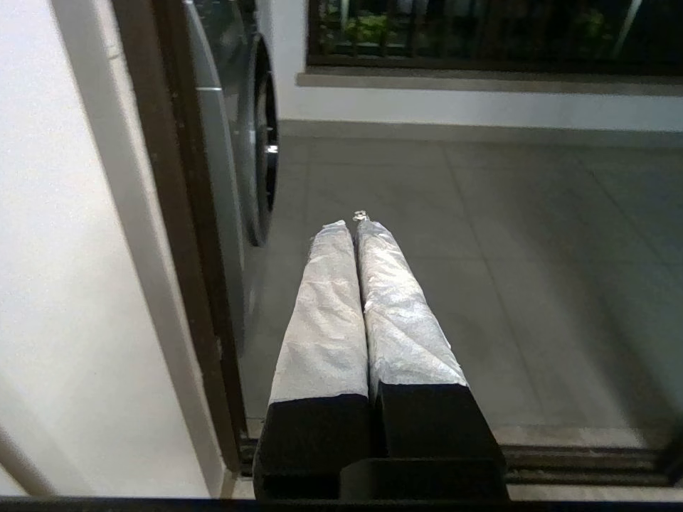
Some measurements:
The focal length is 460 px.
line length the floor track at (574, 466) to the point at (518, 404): 0.6 ft.
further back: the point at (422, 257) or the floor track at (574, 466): The point at (422, 257).
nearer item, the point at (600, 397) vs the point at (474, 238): The point at (600, 397).
